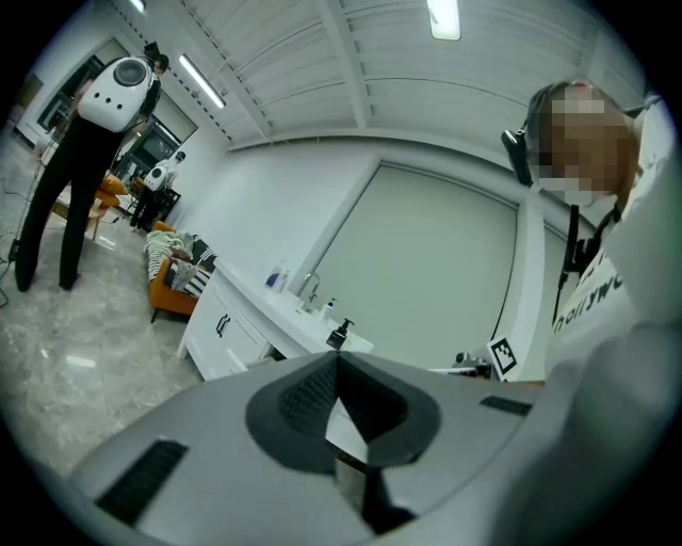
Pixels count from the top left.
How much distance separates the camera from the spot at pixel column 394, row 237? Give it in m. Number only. 1.32
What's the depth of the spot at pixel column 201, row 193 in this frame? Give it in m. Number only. 2.65
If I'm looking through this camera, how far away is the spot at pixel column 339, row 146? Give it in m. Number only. 1.73
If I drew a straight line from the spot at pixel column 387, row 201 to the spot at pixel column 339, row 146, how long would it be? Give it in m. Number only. 1.06
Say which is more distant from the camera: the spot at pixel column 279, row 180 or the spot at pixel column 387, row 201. spot at pixel column 279, row 180
